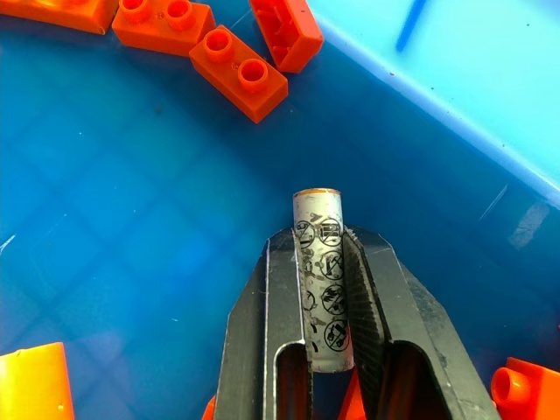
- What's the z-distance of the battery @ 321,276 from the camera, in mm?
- 88 millimeters
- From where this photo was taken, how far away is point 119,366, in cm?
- 9.6 centimeters
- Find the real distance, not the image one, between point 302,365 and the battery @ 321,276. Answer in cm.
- 3.0 centimeters
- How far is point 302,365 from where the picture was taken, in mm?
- 61 millimeters
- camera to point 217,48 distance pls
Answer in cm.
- 10.9 centimeters
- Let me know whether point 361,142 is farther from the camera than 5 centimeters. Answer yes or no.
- yes
